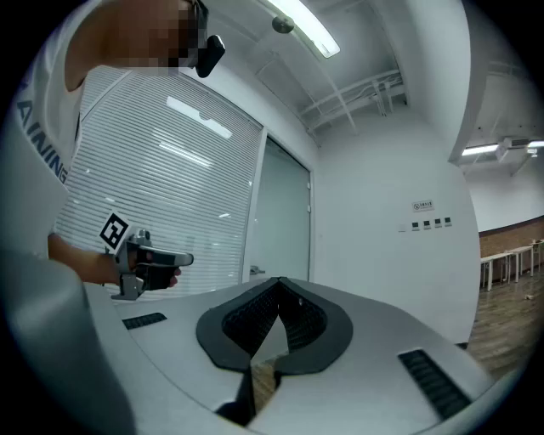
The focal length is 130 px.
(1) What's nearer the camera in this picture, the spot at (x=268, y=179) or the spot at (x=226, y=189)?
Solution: The spot at (x=226, y=189)
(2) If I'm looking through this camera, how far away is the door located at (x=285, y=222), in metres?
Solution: Roughly 1.37 m
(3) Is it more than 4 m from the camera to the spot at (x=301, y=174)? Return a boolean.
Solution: False
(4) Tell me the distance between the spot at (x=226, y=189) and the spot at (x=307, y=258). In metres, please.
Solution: Roughly 1.25 m
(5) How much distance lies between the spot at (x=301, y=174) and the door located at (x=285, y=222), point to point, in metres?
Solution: Roughly 0.78 m
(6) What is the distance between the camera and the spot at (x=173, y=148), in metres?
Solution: Roughly 0.59 m
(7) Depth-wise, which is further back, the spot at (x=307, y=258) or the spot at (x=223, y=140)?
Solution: The spot at (x=307, y=258)
